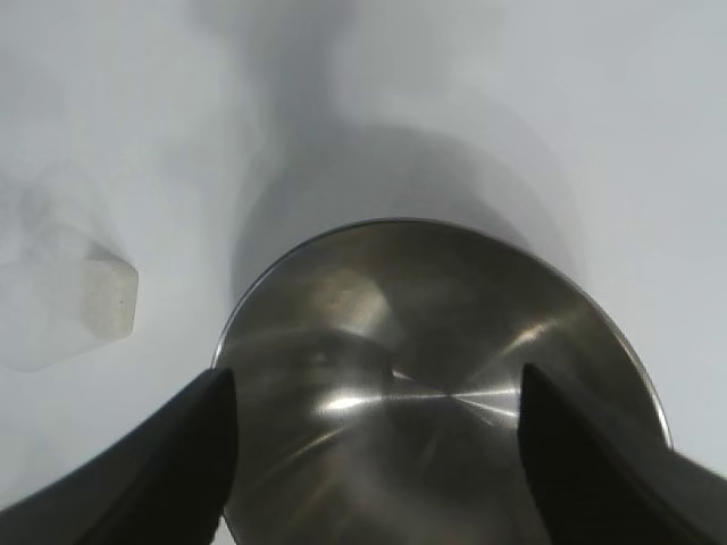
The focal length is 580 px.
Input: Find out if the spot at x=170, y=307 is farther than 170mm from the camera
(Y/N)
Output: Y
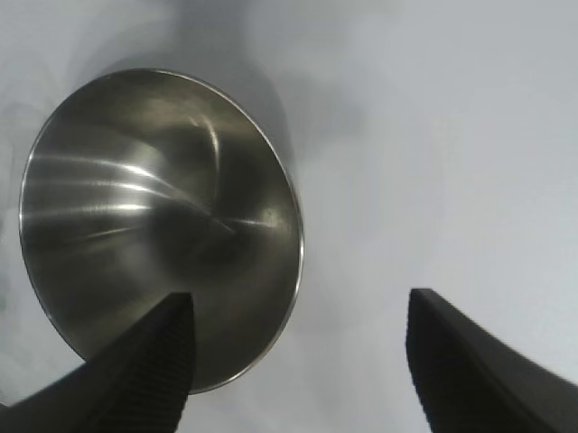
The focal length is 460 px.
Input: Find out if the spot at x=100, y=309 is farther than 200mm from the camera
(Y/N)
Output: Y
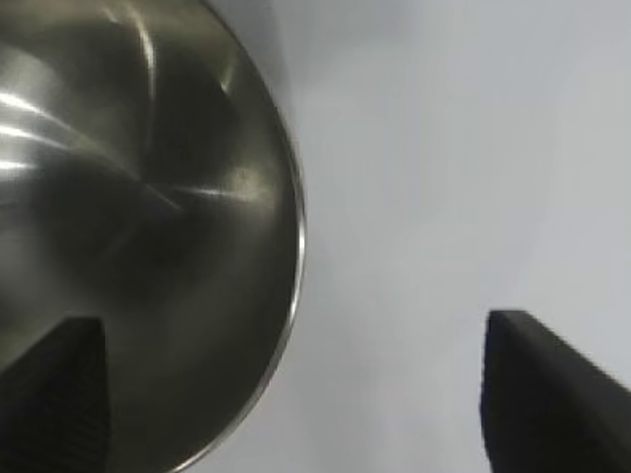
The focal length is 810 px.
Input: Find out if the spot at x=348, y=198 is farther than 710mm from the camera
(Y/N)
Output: N
